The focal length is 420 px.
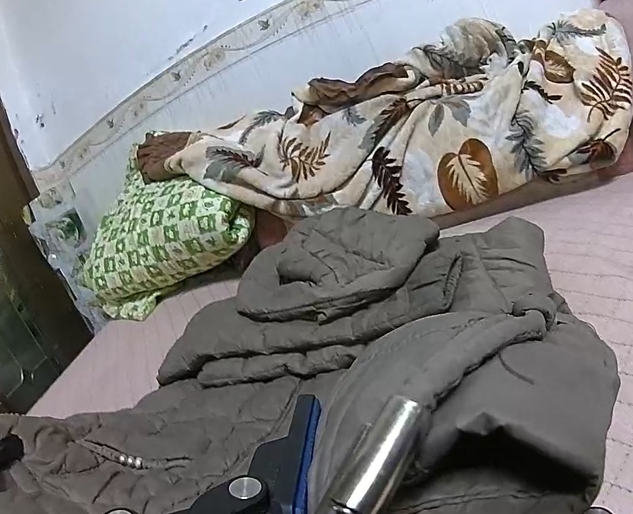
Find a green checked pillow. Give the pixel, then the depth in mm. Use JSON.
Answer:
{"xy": [160, 236], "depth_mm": 863}

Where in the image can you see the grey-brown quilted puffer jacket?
[359, 332]

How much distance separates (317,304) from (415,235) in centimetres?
14.9

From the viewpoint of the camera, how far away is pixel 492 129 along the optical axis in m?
0.666

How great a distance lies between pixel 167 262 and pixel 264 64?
575 mm

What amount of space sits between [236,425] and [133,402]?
0.968 feet

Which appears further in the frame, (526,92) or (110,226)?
(110,226)

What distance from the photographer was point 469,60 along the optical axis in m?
0.797

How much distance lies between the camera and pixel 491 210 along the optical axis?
2.292 ft

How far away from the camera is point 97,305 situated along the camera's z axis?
1.233 m

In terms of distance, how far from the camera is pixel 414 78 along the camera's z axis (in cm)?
80.0

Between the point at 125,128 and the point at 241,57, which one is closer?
the point at 241,57

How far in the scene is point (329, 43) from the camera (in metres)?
0.980

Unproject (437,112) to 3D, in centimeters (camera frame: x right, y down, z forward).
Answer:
(22.5, -27.9, 74.4)

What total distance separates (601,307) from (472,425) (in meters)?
0.384

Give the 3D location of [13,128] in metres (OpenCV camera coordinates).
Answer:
(-1.127, -0.500, 1.208)

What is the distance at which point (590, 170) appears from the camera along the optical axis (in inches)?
23.84

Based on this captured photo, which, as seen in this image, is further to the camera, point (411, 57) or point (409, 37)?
point (409, 37)

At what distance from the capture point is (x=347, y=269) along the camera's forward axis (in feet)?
1.592
